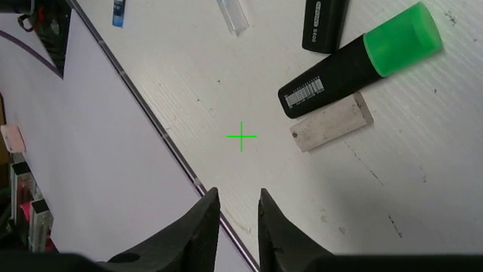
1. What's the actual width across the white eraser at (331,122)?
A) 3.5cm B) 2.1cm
B
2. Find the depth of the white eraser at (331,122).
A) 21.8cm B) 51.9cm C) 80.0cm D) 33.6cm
A
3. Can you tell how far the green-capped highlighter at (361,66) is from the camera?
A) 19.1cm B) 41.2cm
A
